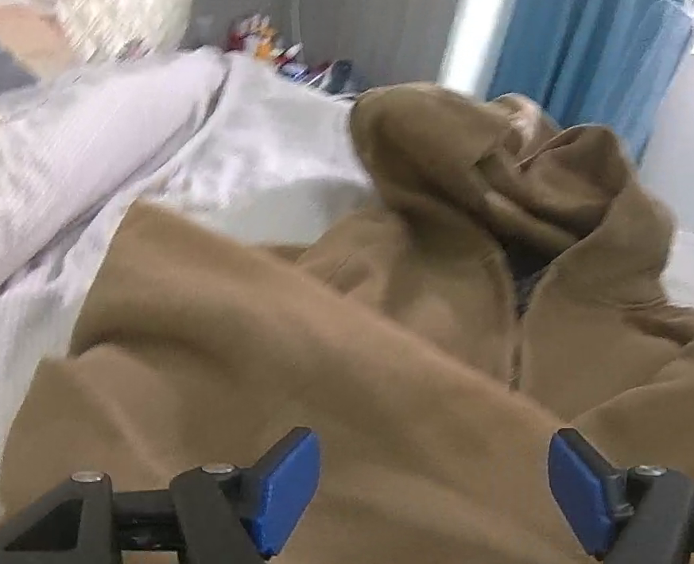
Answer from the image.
the spot at (689, 110) distance from viewpoint: 76 inches
more remote of the spot at (106, 324) and the spot at (440, 342): the spot at (440, 342)
the spot at (106, 324) distance from the spot at (526, 129): 18 inches
